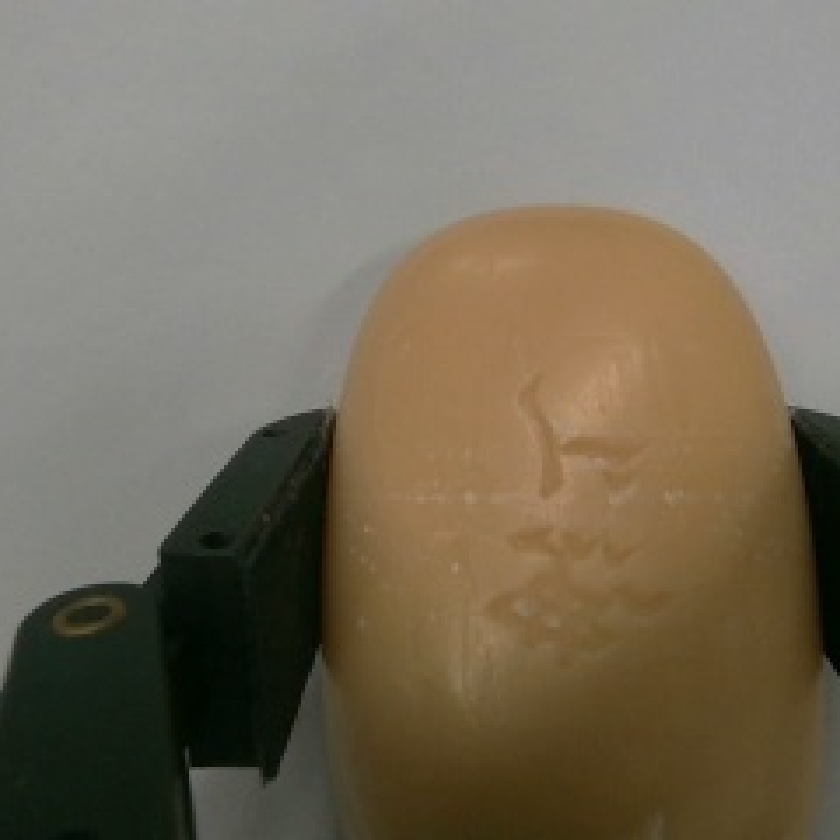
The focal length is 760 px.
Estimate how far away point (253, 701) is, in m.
0.068
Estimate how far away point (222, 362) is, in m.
0.118
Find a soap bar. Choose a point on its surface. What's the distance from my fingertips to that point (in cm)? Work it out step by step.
Where the fingertips would meet: at (541, 471), depth ~ 11.4 cm
Soap bar: at (572, 628), depth ~ 7.2 cm
Forward = object depth - fingertip depth = 7.2 - 11.4 = -4.2 cm
Right of the fingertips ~ -0.1 cm
Down from the fingertips ~ 1.2 cm
Total distance = sqrt(forward**2 + right**2 + down**2) = sqrt((-4.2)**2 + (-0.1)**2 + 1.2**2) = 4.4 cm
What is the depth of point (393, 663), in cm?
7.4
